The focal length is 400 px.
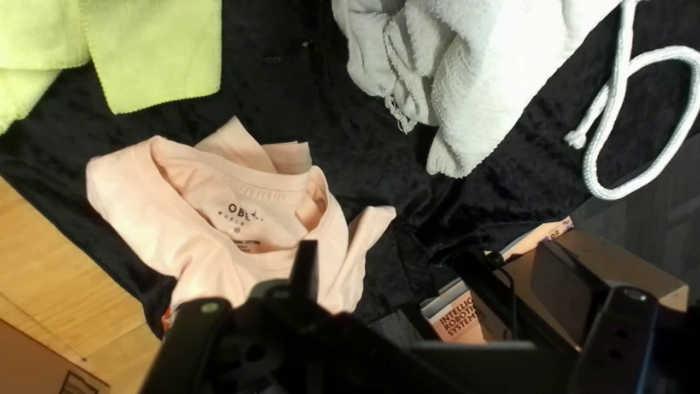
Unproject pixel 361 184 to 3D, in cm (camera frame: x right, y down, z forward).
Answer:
(1.0, -1.5, 40.1)

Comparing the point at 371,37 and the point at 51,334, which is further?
the point at 51,334

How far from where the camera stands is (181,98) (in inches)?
12.12

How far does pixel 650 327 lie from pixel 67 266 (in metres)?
0.411

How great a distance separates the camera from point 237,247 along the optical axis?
0.329m

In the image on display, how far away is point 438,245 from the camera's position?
16.81 inches

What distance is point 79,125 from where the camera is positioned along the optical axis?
0.309 metres

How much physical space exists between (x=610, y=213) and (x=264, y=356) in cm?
219.8

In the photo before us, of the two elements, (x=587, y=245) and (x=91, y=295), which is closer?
(x=91, y=295)

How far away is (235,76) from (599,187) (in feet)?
1.443

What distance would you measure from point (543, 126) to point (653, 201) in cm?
199.6

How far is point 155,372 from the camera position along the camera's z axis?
0.280 ft

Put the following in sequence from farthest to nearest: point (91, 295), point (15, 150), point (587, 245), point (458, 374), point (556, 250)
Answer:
point (587, 245), point (91, 295), point (15, 150), point (556, 250), point (458, 374)

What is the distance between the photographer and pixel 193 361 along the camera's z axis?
8.8 cm

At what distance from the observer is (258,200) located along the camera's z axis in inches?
13.00

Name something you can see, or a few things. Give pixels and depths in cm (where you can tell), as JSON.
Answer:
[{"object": "rope", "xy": [619, 87]}, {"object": "white towel", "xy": [476, 71], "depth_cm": 28.4}, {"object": "collar", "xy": [270, 179], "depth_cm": 32.5}, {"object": "yellow towel", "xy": [153, 60], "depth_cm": 28.5}]

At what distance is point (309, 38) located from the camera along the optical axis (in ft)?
1.105

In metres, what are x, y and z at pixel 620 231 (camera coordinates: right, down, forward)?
(1.335, 0.161, 1.989)
